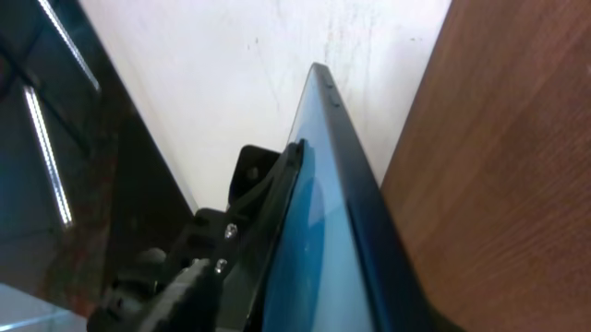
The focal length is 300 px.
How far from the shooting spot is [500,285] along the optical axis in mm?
356

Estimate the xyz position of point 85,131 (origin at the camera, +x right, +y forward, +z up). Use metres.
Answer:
(-1.582, 2.265, 0.255)

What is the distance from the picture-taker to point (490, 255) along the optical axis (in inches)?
14.31

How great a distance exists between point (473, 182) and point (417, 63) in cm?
17.4

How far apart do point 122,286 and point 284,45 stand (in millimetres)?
285

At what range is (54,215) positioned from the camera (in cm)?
195.9

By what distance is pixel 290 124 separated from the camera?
1.455ft

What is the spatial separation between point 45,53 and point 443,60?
116.08 inches

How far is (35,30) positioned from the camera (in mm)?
2230

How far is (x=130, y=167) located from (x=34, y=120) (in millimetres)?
1565

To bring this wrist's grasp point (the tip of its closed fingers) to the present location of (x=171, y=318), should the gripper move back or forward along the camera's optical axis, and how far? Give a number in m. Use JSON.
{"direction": "back", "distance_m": 0.034}

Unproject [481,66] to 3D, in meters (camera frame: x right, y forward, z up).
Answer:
(0.205, 0.323, 0.107)

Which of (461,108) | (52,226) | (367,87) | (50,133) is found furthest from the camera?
(50,133)

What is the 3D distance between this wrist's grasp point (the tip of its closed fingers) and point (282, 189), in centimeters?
3.2

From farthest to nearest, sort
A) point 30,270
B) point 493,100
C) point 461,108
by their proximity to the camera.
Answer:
point 30,270 → point 461,108 → point 493,100

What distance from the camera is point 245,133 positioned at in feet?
1.44

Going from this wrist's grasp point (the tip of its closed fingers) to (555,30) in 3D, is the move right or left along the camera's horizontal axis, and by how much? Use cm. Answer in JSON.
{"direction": "right", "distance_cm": 21.6}

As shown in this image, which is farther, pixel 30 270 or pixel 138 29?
pixel 30 270

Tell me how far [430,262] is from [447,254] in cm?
6.0

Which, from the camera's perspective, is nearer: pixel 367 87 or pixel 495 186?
pixel 495 186

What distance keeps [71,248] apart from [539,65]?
7.976 ft

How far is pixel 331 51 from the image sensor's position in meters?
0.37

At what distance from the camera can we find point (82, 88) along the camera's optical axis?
7.794 ft

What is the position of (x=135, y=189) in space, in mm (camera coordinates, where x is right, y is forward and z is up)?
(-600, 1135, -94)

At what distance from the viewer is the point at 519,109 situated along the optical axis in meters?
0.29

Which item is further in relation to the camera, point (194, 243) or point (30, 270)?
point (30, 270)

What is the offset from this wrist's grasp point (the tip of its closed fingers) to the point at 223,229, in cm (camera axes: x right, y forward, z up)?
(-3.5, 5.7, 0.2)
